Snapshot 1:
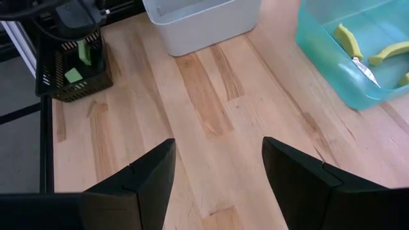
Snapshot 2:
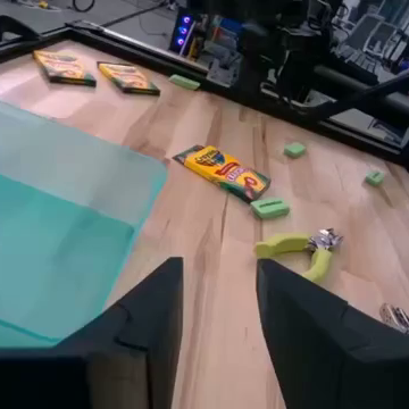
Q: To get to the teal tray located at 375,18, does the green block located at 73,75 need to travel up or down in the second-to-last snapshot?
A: Up
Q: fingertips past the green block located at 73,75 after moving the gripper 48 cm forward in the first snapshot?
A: Yes
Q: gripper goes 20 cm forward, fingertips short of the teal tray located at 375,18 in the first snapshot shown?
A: Yes
